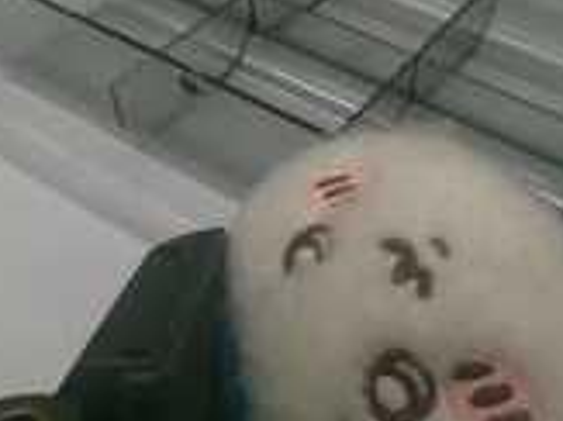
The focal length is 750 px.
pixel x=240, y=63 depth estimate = 242mm.
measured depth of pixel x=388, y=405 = 69mm.
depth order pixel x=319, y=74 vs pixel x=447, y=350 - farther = Pixel x=319, y=74.
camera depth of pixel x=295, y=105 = 231mm.
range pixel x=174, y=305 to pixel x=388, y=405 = 24mm.
